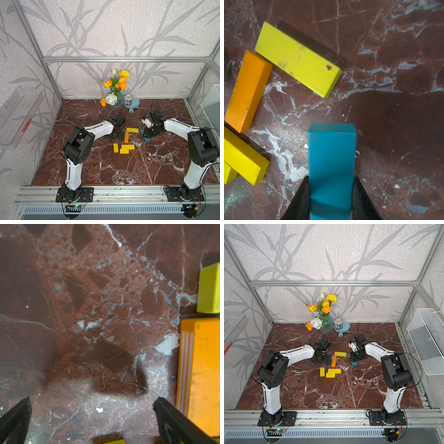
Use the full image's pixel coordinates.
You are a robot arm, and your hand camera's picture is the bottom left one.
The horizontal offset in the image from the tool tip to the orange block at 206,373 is 3.2 in to the right.
